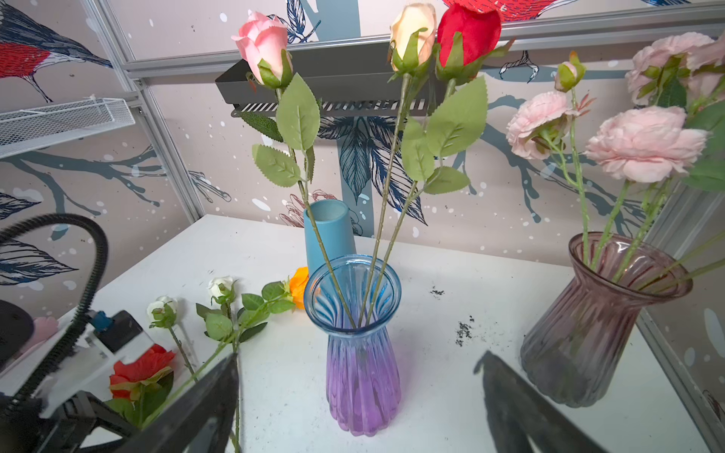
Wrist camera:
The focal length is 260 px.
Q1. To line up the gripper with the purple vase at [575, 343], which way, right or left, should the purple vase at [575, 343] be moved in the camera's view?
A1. Left

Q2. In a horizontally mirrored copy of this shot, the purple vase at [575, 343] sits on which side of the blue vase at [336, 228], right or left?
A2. Left

